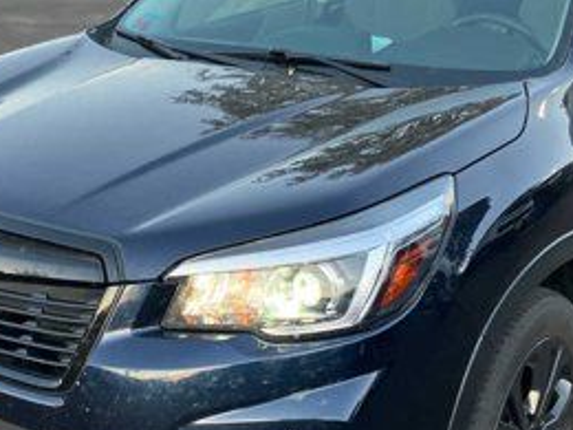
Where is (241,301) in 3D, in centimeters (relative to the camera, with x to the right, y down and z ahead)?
(-9, 17, 233)

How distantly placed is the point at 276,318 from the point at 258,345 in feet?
0.21

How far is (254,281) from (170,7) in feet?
6.12

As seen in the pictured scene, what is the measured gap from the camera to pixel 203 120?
9.39 ft

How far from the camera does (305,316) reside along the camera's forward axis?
2336 millimetres

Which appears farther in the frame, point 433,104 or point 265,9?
point 265,9

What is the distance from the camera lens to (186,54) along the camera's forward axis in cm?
353

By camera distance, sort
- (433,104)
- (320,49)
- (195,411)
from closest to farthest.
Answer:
(195,411), (433,104), (320,49)

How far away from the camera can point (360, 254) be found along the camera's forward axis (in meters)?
2.35

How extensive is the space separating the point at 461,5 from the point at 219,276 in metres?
1.48

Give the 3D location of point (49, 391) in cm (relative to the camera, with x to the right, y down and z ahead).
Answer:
(-49, 37, 239)

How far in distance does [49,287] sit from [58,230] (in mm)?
122

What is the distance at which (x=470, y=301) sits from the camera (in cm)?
250

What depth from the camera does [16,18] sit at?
1328 cm

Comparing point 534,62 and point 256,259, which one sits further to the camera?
point 534,62

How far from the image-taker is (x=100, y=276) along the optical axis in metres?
2.35

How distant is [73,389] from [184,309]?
0.93ft

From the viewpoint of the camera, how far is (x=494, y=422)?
2.62 metres

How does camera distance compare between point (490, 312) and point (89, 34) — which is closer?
point (490, 312)

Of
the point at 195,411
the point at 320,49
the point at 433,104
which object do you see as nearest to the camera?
the point at 195,411

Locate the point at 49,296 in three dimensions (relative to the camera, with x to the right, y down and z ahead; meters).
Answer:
(-0.50, 0.17, 2.40)

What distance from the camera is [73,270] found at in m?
2.36

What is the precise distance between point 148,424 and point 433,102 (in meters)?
1.13
